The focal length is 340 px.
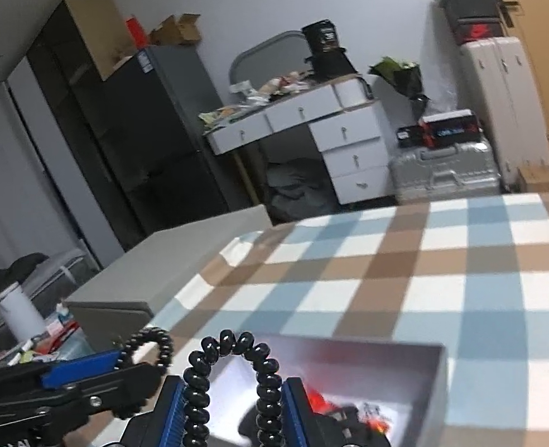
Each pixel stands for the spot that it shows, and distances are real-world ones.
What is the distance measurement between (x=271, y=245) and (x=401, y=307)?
331 mm

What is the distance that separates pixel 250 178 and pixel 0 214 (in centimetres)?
236.4

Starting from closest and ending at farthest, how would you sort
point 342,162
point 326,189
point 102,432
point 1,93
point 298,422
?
point 298,422, point 102,432, point 342,162, point 326,189, point 1,93

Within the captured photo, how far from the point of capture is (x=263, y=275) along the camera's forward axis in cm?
51.9

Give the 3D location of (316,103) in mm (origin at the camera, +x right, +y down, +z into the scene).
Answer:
(217, -606, 1643)

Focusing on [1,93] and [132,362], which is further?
[1,93]

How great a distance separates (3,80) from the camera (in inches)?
98.81

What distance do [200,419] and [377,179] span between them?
1725mm

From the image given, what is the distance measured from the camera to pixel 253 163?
231.0 cm

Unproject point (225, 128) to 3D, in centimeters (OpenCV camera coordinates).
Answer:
(-26.7, -55.8, 193.3)

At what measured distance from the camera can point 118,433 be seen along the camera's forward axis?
28.0cm

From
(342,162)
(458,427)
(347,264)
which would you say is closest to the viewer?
(458,427)

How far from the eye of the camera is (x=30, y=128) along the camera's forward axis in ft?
8.66

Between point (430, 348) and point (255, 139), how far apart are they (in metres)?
1.78

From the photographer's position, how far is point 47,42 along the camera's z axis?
2138 mm

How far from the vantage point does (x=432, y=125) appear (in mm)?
1268

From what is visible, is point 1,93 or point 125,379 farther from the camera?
point 1,93

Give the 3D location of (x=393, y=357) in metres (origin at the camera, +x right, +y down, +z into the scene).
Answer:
(0.078, 0.081, 0.199)

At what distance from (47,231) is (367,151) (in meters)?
2.92

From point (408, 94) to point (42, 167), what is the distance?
3.11 m

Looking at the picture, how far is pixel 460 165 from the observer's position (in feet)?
4.10

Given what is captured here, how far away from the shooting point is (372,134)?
5.308 ft
